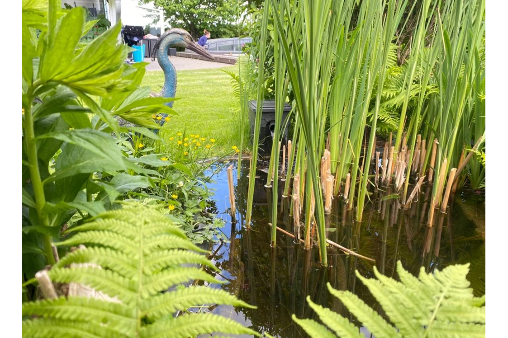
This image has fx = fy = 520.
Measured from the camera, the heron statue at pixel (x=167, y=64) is 256.0 cm away.
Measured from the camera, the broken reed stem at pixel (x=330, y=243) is 161.2 cm away.
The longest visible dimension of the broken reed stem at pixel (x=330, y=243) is 34.5 cm.
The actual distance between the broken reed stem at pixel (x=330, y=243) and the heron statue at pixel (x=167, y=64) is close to 137.6 cm.
